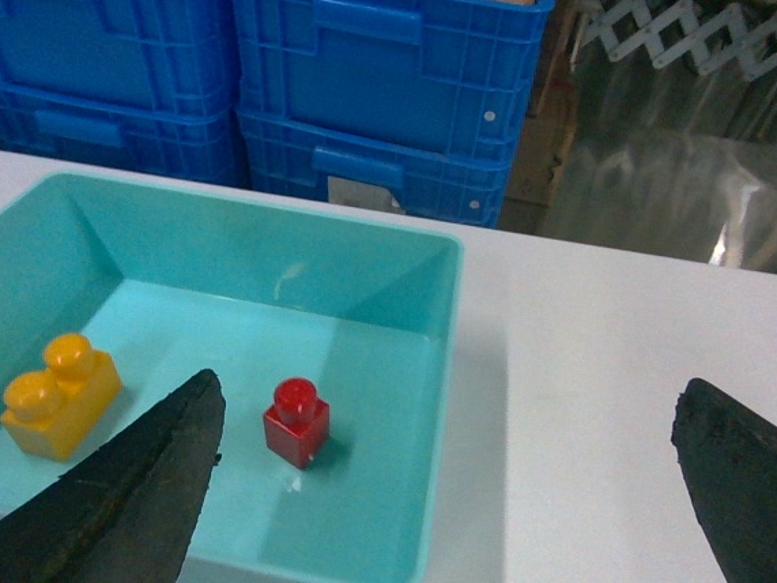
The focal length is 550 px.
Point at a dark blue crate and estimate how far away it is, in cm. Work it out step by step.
Position in the image: (294, 157)
Opposite edges: (248, 150), (503, 199)
Apparent size = √((503 − 248)² + (199 − 150)²) = 260 px
True size ≈ 30.6 cm
Distance = focal length × true size / apparent size = 550 × 30.6 / 260 = 64.7 cm
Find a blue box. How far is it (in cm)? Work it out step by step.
Position in the image: (421, 68)
Opposite edges: (242, 60), (539, 47)
Apparent size = √((539 − 242)² + (60 − 47)²) = 297 px
True size ≈ 30.7 cm
Distance = focal length × true size / apparent size = 550 × 30.7 / 297 = 56.9 cm
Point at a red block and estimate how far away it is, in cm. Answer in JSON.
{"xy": [297, 418], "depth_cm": 32.6}
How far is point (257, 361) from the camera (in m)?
0.41
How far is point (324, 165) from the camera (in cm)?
61.8
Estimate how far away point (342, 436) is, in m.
0.37
